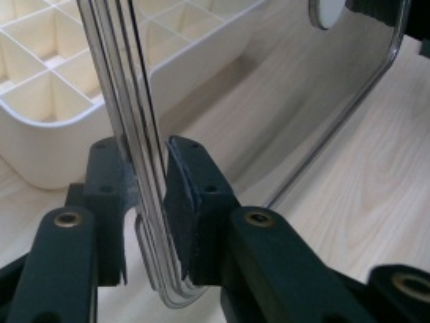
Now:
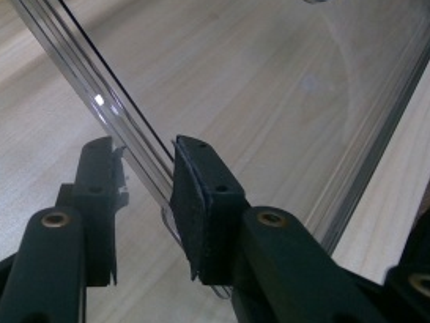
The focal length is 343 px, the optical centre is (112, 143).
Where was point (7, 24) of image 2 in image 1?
hidden
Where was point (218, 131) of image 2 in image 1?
hidden
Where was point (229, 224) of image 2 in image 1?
on the gripper
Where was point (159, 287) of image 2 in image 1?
out of view
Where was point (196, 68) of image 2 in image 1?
hidden
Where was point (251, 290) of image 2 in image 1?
on the gripper
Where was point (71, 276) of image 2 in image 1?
on the gripper
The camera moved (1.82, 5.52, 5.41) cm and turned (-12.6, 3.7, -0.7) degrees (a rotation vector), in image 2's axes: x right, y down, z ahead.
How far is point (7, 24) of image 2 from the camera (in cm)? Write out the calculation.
In image 1: hidden, so can't triangulate
Depth ≈ 18.1 cm
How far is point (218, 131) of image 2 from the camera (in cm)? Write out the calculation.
In image 1: hidden, so can't triangulate
Depth ≈ 17.8 cm
